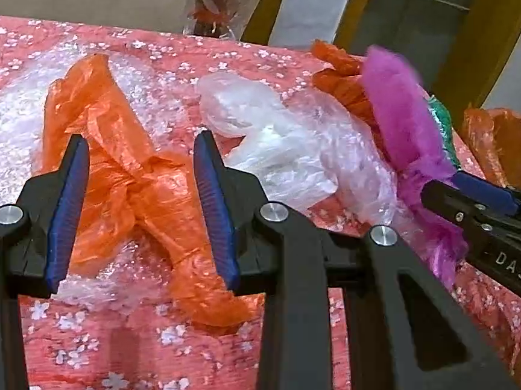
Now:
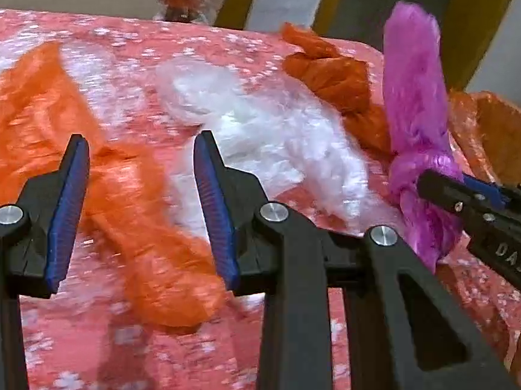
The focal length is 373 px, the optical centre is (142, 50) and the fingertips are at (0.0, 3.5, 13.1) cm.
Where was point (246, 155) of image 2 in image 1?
[283, 166]
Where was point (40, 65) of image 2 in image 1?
[89, 76]
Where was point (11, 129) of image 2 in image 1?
[64, 137]
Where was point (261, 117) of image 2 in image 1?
[297, 130]
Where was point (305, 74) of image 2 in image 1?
[335, 90]
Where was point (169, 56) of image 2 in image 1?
[205, 71]
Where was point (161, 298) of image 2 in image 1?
[208, 299]
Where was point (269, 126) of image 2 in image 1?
[305, 140]
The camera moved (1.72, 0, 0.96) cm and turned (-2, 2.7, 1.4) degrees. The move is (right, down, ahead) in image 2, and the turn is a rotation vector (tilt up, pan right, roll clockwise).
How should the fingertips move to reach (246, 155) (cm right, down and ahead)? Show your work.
Match in image 1: (283, 166)
Lens distortion: too large to triangulate
Depth by eye: about 20.0 cm
Right of the camera: about 5.9 cm
Down from the camera: about 6.0 cm
Offset = (right, down, depth) - fingertips = (5.9, 6.0, 20.0) - (0.0, 3.5, 13.1) = (5.9, 2.5, 6.9) cm
Between the fingers? no
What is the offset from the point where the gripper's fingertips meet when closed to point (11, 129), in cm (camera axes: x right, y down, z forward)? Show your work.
Match in image 1: (64, 137)
Lens distortion: too large to triangulate
Depth by eye: about 16.8 cm
Right of the camera: about -6.3 cm
Down from the camera: about 3.8 cm
Offset = (right, down, depth) - fingertips = (-6.3, 3.8, 16.8) - (0.0, 3.5, 13.1) = (-6.3, 0.3, 3.7) cm
Between the fingers? no
